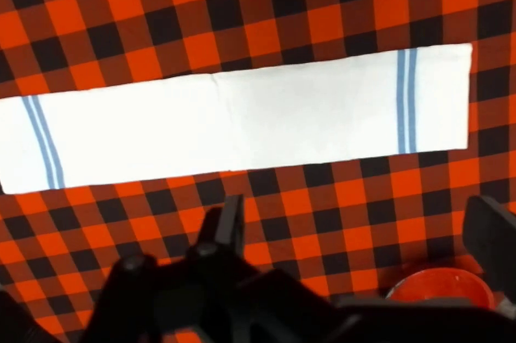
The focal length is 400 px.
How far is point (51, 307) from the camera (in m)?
0.710
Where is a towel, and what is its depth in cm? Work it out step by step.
Pixel: (308, 113)
Edges: (225, 72), (235, 171)
Span in pixels = √((235 - 225)² + (171 - 72)²) = 100 px
Real span ≈ 14.2 cm
Depth = focal length · real span / span in pixels = 400 · 14.2 / 100 = 56.8 cm
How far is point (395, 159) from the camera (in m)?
0.564
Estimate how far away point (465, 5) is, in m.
0.479
